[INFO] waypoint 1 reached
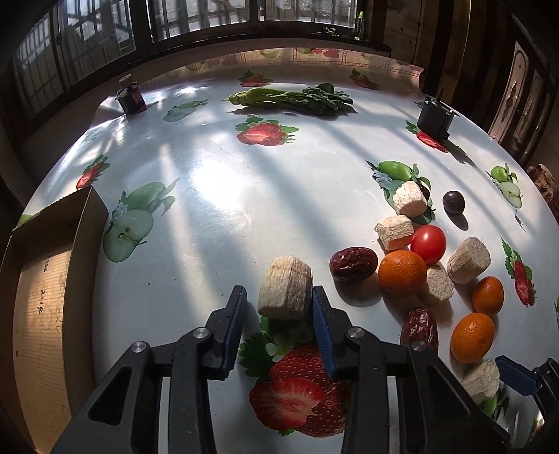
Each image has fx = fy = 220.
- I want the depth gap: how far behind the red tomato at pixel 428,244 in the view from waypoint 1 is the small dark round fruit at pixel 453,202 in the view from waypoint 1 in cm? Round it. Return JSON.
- {"answer_cm": 4}
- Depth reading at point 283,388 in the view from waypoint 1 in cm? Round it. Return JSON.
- {"answer_cm": 10}
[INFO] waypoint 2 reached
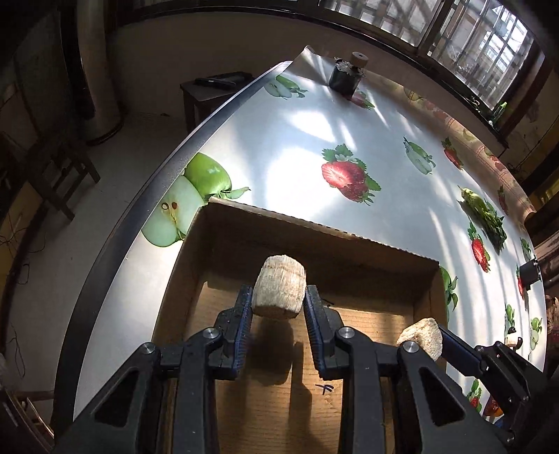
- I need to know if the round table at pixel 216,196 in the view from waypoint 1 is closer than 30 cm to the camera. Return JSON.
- {"answer": true}
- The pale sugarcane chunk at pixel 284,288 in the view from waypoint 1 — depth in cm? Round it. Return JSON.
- {"answer_cm": 11}
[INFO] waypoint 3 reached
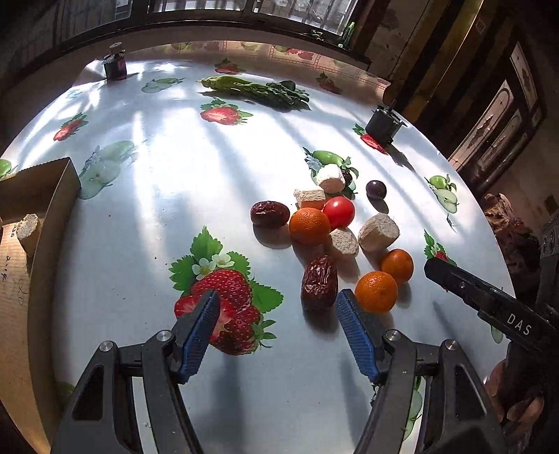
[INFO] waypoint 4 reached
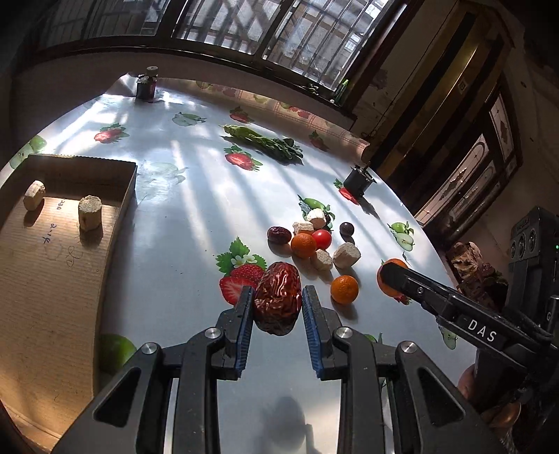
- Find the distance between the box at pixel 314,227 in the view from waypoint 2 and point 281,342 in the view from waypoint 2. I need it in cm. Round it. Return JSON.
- {"answer_cm": 8}
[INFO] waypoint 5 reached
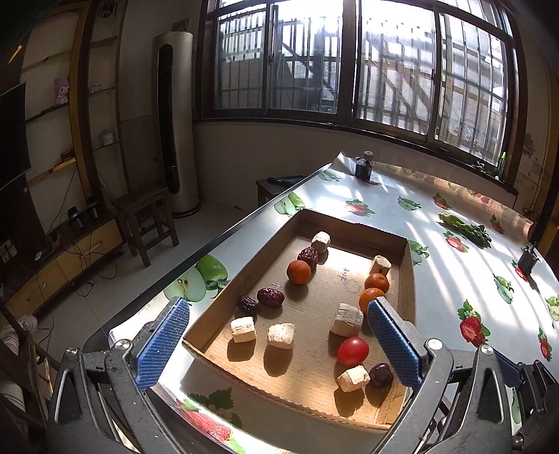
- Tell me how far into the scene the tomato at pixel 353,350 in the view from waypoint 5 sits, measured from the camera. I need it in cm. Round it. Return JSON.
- {"answer_cm": 17}
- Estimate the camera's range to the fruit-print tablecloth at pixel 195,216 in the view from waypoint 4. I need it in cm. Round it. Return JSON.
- {"answer_cm": 24}
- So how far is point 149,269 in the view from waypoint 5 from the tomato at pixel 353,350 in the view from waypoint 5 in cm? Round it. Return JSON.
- {"answer_cm": 145}
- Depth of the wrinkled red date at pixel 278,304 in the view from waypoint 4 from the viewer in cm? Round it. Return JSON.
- {"answer_cm": 10}
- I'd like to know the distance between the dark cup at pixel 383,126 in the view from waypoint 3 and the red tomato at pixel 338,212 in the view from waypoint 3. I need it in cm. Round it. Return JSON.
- {"answer_cm": 27}
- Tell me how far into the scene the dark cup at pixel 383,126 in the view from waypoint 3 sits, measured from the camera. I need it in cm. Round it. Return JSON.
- {"answer_cm": 32}
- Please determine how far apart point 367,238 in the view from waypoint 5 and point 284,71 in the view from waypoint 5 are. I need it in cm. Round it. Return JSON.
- {"answer_cm": 159}
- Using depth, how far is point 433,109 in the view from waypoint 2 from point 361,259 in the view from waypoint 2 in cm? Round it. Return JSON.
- {"answer_cm": 47}
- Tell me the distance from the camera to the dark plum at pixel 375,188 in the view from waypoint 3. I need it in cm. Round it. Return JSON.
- {"answer_cm": 23}
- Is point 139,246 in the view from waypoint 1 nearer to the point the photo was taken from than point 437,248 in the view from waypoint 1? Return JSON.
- {"answer": false}
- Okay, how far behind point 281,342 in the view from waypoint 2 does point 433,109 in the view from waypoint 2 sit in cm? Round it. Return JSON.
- {"answer_cm": 21}
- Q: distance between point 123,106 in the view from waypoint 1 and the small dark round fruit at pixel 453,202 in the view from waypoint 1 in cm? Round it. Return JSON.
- {"answer_cm": 62}
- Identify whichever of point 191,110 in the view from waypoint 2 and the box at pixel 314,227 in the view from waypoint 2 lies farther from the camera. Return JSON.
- {"answer": "point 191,110 in the view from waypoint 2"}
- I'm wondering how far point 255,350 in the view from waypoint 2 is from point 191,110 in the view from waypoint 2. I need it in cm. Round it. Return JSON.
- {"answer_cm": 113}
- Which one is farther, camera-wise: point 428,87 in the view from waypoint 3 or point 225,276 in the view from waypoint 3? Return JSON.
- {"answer": "point 428,87 in the view from waypoint 3"}
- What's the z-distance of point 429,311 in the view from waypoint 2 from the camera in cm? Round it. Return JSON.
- {"answer_cm": 15}
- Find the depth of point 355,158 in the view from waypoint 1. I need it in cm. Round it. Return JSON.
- {"answer_cm": 21}
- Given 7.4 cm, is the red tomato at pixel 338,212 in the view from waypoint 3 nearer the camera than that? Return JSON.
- {"answer": false}
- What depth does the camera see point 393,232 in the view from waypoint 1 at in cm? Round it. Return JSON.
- {"answer_cm": 13}
